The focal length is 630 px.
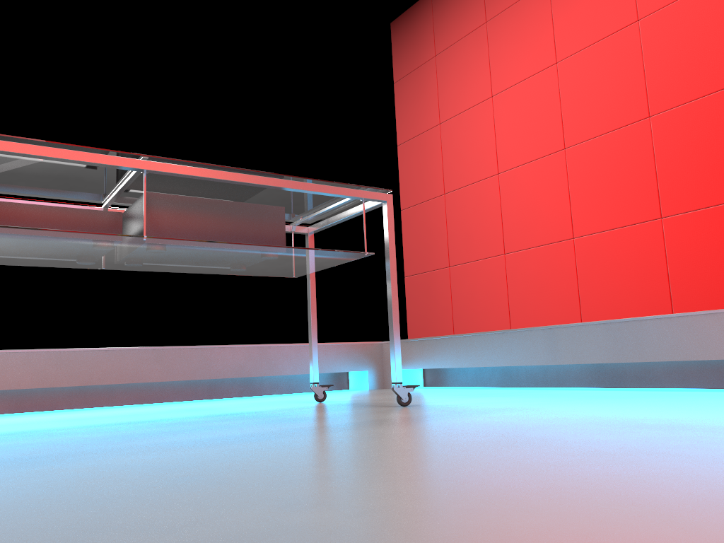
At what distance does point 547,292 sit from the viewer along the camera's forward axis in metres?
3.49

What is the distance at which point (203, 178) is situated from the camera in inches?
66.6

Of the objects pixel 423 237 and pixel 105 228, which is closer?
pixel 105 228

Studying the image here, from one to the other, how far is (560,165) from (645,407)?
2.17 m

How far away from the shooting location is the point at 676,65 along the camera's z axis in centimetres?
292

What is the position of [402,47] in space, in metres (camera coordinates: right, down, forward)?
(0.31, -1.69, 4.73)

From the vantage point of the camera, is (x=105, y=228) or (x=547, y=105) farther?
(x=547, y=105)

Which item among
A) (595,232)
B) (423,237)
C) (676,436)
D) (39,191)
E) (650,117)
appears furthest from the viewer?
(423,237)

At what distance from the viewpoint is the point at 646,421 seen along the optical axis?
1220mm

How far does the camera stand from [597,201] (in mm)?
3244

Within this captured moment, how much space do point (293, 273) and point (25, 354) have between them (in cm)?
113

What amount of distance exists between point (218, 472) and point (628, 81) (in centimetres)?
300

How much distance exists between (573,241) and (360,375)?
53.2 inches

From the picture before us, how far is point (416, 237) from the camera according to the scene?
4493 millimetres

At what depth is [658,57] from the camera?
299cm

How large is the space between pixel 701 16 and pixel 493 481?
2894 millimetres

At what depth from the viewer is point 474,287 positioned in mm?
3975

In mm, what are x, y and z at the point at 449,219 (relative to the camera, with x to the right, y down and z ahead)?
(585, -348, 4203)

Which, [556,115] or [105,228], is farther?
[556,115]

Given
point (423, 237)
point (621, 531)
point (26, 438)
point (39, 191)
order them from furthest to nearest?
point (423, 237) → point (39, 191) → point (26, 438) → point (621, 531)

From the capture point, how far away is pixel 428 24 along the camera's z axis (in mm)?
4477

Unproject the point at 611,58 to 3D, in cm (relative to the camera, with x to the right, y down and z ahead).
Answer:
(128, -109, 321)

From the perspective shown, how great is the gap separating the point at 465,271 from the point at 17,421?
8.95 feet
